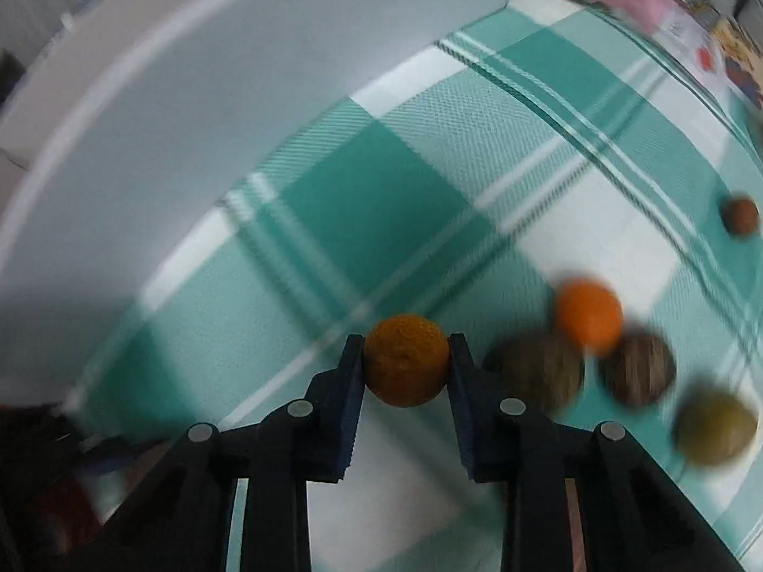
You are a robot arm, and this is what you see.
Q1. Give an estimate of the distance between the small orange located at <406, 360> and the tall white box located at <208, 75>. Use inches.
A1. 5.4 inches

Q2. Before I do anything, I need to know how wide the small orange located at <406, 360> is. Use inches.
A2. 1.1 inches

